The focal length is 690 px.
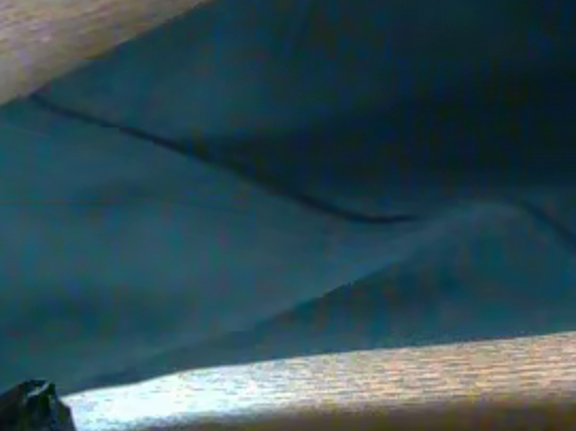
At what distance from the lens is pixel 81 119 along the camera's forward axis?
185mm

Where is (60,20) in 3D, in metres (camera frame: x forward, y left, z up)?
(0.182, 0.057, 0.050)

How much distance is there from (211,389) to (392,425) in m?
0.05

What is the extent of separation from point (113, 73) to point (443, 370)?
0.11m

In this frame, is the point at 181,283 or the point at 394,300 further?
the point at 181,283

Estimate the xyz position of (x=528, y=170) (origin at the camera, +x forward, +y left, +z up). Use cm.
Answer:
(13.7, -5.0, 0.9)

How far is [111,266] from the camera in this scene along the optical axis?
0.634 feet

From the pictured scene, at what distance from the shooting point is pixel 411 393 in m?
0.17

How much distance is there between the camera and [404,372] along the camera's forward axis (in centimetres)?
16.7

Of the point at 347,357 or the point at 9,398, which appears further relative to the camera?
the point at 347,357

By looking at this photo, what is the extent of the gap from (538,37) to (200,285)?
10.3 centimetres

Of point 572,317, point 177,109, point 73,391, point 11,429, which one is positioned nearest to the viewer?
point 11,429

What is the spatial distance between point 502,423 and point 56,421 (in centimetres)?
10.2

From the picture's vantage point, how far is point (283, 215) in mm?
165

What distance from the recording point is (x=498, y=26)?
0.13 meters

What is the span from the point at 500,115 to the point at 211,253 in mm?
80

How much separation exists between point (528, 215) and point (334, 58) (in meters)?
0.05

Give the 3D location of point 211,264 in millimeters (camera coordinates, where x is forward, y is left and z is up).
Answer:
(179, 18, -12)

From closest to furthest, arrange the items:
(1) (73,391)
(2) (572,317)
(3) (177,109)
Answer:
(2) (572,317) < (3) (177,109) < (1) (73,391)

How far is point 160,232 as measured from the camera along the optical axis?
0.18m

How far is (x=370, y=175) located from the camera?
15.4cm

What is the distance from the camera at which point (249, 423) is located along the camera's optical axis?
19.3 centimetres

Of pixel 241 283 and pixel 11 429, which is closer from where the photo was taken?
pixel 11 429
